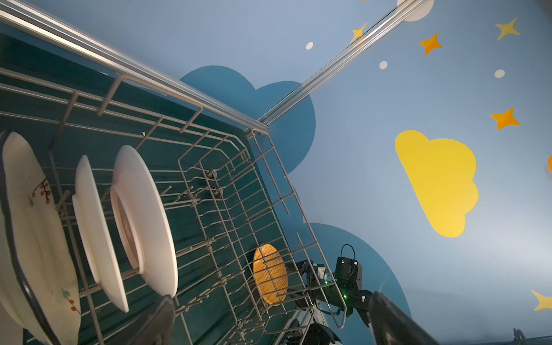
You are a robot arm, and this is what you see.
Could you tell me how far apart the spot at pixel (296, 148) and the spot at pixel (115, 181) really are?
0.70 m or so.
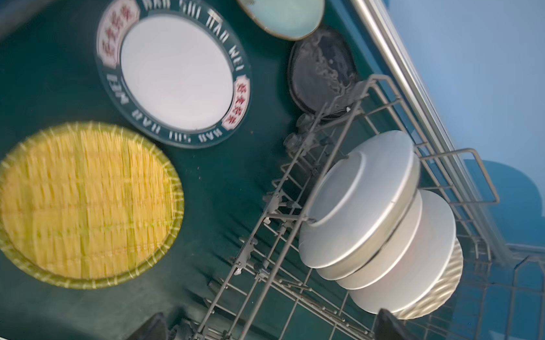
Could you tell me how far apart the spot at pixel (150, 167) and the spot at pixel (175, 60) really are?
0.15 m or so.
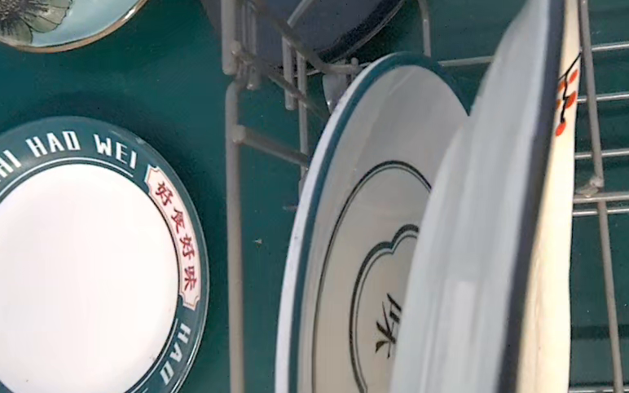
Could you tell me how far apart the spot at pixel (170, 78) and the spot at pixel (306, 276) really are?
0.27 m or so.
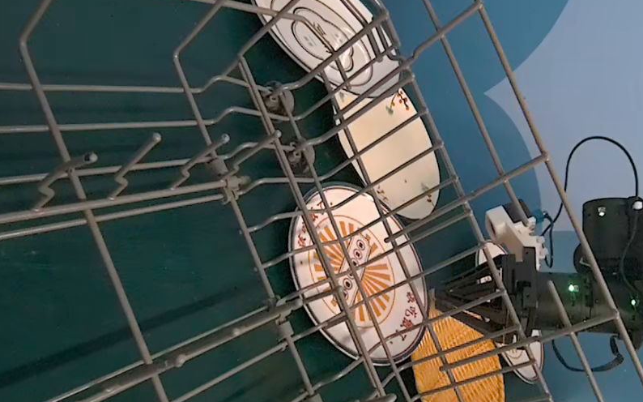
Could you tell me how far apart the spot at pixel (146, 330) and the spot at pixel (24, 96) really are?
0.16 m or so.
